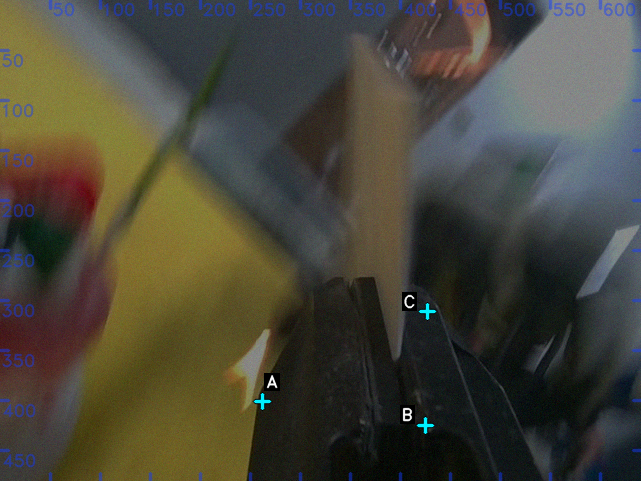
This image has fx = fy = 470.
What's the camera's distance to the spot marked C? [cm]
7.3 cm

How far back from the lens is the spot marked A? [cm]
6.2 cm

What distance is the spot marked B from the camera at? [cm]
5.5 cm

